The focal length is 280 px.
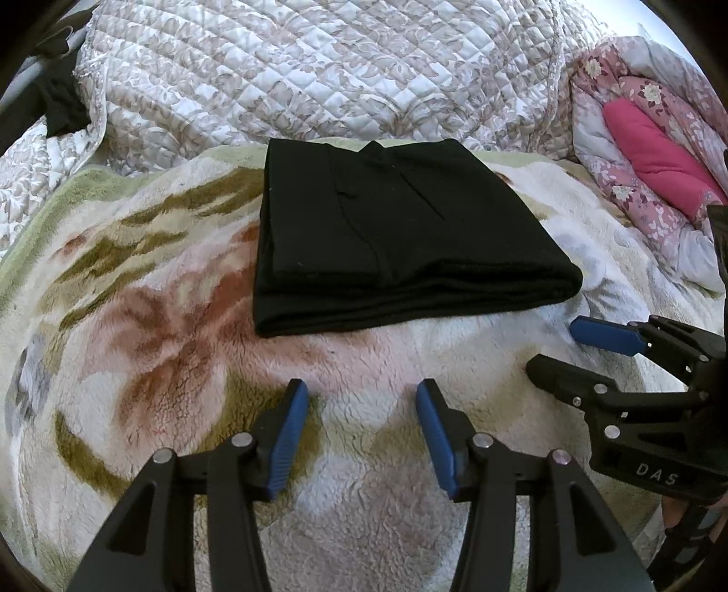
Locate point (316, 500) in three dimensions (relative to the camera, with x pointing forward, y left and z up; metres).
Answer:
(0.090, 0.017, -0.073)

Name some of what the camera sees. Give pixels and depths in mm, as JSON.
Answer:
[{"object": "fluffy floral fleece blanket", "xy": [191, 346], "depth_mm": 140}]

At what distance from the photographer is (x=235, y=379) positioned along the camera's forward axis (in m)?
0.12

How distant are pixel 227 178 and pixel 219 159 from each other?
3.8 centimetres

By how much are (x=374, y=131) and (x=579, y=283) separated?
33.3cm

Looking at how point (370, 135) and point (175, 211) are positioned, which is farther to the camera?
point (370, 135)

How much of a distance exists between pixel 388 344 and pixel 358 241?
56mm

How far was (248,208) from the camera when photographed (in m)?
0.23

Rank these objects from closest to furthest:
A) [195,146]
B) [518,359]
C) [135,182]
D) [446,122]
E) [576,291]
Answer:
[518,359]
[576,291]
[135,182]
[195,146]
[446,122]

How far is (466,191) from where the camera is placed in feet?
0.64

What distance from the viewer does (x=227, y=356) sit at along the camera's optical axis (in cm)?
13.1

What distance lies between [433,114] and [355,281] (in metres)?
0.36

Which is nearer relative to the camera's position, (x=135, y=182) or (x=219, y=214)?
(x=219, y=214)

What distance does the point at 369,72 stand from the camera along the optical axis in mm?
285

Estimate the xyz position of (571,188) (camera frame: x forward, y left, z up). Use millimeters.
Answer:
(270, -287, 169)

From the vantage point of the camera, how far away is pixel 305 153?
0.20 metres

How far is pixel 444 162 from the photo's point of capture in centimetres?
21.8

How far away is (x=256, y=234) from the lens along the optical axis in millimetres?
200
